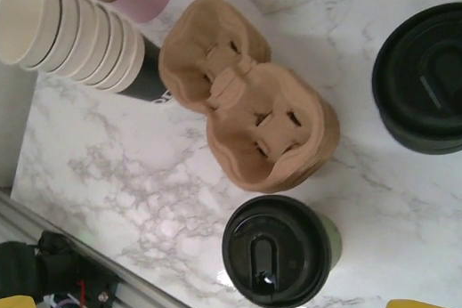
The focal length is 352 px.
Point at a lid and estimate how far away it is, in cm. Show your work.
Position in the image: (277, 250)
Endpoints: (227, 222), (325, 281)
Apparent size = sqrt((325 - 227)^2 + (281 - 222)^2) = 114 px
Actual size: about 8.8 cm
Depth = focal length * actual size / apparent size = 352 * 8.8 / 114 = 27.2 cm
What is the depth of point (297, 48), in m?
0.392
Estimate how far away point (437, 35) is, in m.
0.215
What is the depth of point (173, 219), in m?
0.471
